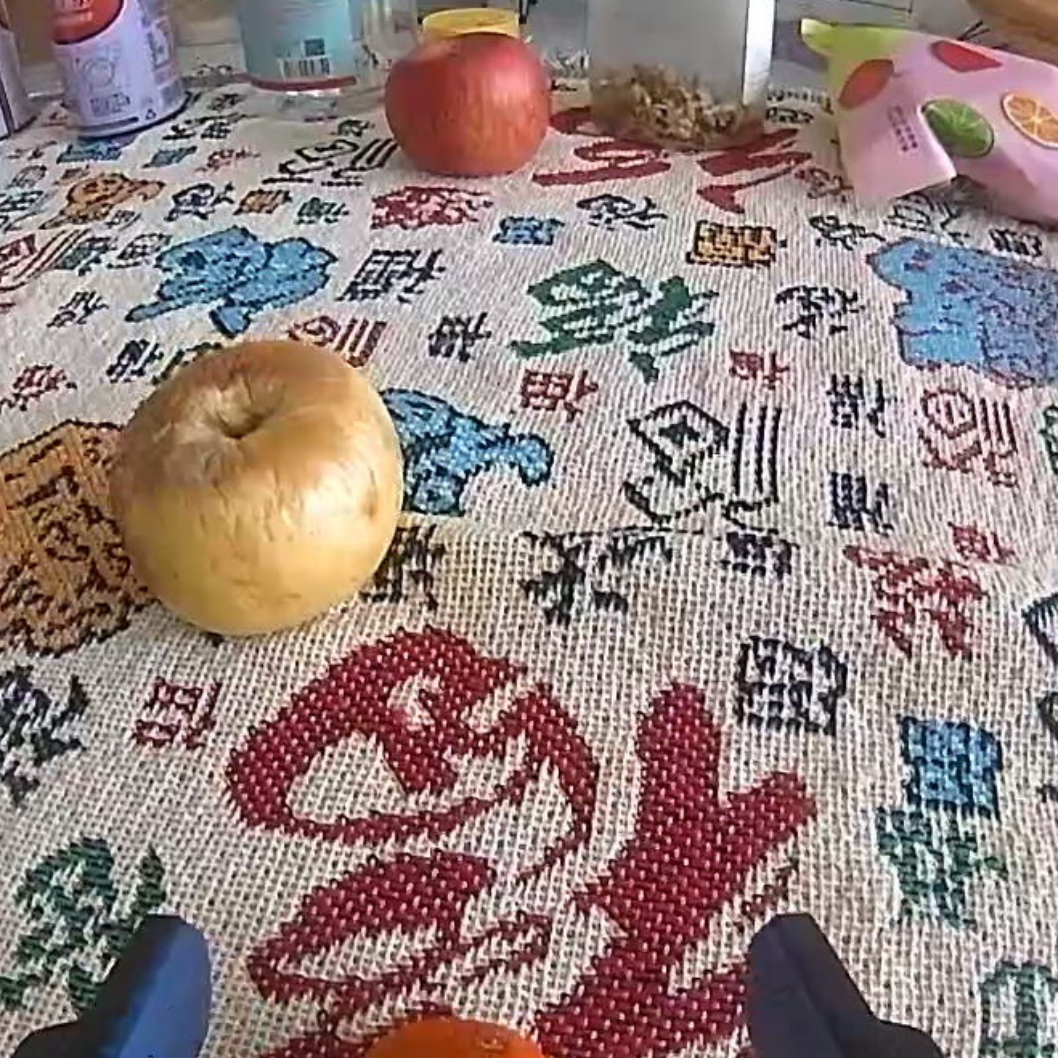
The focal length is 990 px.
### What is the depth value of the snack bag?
About 31.3 cm

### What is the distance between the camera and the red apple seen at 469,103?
About 33.6 cm

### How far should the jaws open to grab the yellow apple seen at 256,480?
About 6.1 cm

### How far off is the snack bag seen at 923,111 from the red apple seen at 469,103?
About 18.0 cm

